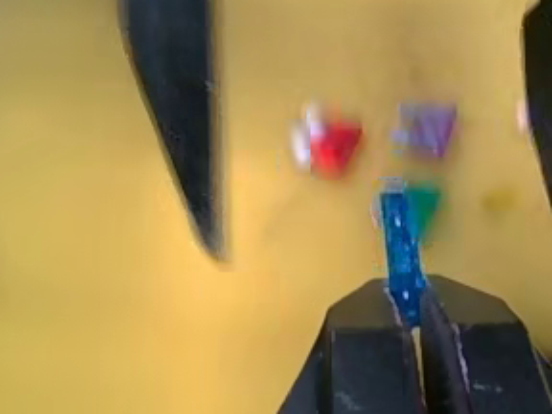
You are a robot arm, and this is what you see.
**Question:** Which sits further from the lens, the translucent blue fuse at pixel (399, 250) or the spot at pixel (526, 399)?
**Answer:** the translucent blue fuse at pixel (399, 250)

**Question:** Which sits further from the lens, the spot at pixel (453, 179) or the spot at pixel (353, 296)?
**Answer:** the spot at pixel (453, 179)

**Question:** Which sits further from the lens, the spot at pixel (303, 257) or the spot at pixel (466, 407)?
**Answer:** the spot at pixel (303, 257)

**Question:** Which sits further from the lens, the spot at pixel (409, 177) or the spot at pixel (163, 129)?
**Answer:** the spot at pixel (409, 177)

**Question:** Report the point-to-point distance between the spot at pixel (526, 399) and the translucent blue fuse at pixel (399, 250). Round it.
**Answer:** 4 centimeters

